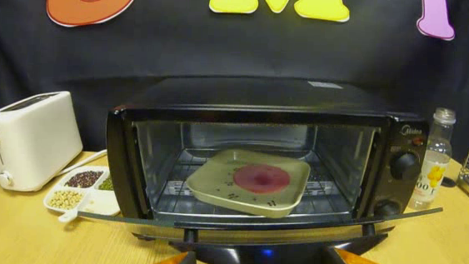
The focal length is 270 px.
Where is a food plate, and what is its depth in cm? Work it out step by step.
Position in the image: (251, 182)
Edge pixels: (195, 171), (303, 192)
Apparent size = √((303 - 195)² + (192 - 171)²) = 110 px
Physical size ≈ 14.3 cm
Distance from the camera = focal length × physical size / apparent size = 270 × 14.3 / 110 = 35.1 cm
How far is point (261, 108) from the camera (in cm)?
22.0
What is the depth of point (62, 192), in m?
0.32
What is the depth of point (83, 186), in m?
0.35
